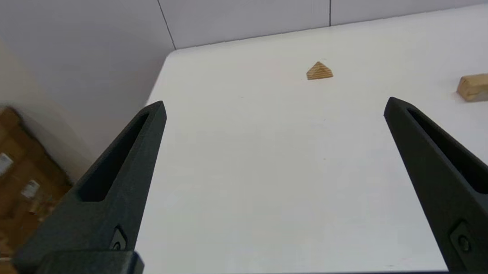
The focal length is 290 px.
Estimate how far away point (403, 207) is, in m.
0.334
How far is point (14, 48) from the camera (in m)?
0.733
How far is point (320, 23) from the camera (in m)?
0.709
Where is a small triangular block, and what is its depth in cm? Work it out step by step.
Location: (318, 72)
Opposite edges: (308, 71), (329, 69)
Span in pixels = sqrt((329 - 308)^2 + (71 - 69)^2) = 21 px
Actual span ≈ 4.1 cm
Distance from the camera = focal length * actual span / span in pixels = 290 * 4.1 / 21 = 56.6 cm
